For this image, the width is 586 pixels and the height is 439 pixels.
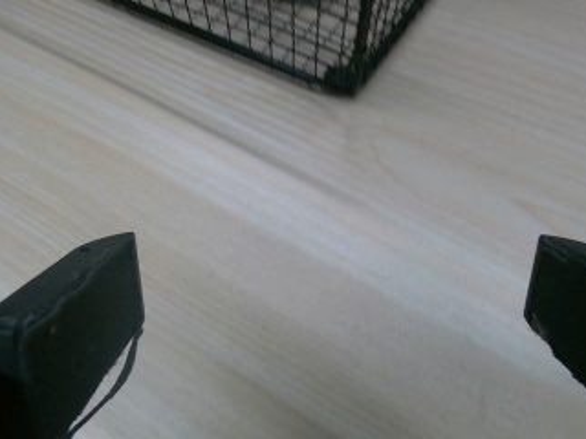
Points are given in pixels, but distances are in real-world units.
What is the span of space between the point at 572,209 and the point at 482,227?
0.044 meters

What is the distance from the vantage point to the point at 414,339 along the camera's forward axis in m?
0.148

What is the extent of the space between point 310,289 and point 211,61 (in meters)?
0.144

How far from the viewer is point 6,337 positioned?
53 millimetres

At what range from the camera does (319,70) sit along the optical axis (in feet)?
0.710

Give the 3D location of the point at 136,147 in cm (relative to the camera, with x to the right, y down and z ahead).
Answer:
(-7.6, -3.5, 19.3)

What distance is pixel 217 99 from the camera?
0.684ft

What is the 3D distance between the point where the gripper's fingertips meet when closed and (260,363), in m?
0.060

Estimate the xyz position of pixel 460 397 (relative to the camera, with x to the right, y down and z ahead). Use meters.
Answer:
(0.059, 0.063, 0.138)

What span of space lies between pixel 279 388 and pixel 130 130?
0.141 meters

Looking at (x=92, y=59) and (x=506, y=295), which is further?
(x=92, y=59)

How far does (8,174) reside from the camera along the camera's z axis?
186mm

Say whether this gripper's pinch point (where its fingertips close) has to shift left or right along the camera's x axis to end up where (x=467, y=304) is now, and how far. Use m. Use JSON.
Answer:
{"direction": "right", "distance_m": 0.058}

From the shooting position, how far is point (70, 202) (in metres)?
0.178

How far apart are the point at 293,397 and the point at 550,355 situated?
0.313 ft

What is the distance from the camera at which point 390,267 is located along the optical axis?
16.2cm

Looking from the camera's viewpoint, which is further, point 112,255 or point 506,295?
point 506,295

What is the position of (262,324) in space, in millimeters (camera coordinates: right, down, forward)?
(-11, 40, 151)

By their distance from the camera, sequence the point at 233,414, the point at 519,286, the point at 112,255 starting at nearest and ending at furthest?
1. the point at 112,255
2. the point at 233,414
3. the point at 519,286

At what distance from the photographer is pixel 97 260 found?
7.1cm

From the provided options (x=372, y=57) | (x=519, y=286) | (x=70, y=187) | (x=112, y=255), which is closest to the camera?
(x=112, y=255)

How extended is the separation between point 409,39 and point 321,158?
0.345ft

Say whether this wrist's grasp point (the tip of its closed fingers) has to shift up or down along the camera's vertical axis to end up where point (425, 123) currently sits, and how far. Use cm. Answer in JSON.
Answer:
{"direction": "up", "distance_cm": 5.5}

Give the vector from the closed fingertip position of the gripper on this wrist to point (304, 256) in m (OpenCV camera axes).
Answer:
(-0.005, 0.009, 0.052)

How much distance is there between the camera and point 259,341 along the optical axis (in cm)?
14.8

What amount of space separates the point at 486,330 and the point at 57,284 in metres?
0.144

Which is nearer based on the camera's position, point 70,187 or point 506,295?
point 506,295
